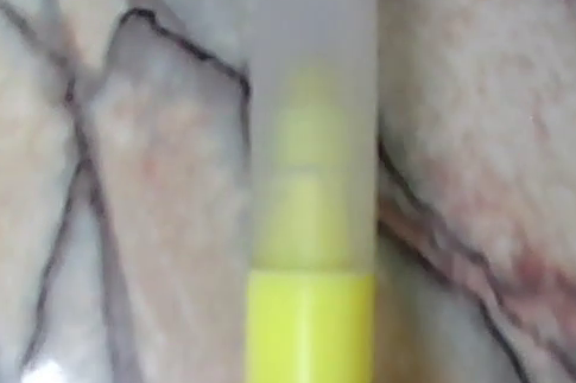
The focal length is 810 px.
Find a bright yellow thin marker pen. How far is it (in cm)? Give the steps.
Location: (314, 69)
Opposite edges: (247, 358), (372, 360)
Span in pixels = √((372 - 247)² + (360 - 358)²) = 125 px
Real span ≈ 1.4 cm
Distance = focal length × real span / span in pixels = 810 × 1.4 / 125 = 9.1 cm
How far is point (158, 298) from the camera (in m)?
0.112
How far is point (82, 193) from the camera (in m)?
0.117
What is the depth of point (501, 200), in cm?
10.7
